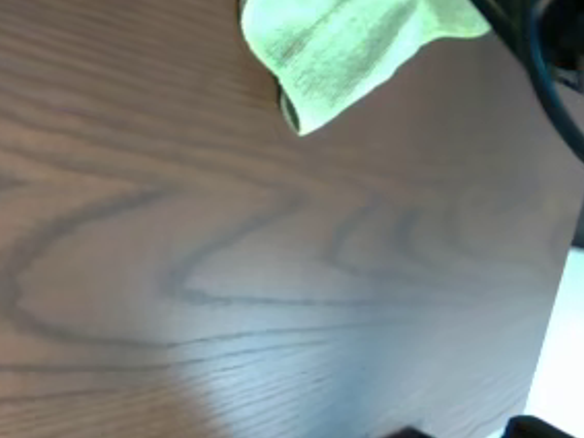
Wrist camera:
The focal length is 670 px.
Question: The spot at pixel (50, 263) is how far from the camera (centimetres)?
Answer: Roughly 25.9cm.

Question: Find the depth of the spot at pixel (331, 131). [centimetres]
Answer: Depth: 40.4cm.

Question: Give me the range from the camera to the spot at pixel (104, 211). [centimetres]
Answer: Looks like 27.6cm.

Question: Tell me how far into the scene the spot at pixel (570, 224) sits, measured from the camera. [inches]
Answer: Its depth is about 35.5in.

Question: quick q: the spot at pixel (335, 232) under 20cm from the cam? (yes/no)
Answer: no

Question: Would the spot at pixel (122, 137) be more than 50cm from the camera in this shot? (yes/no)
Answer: no

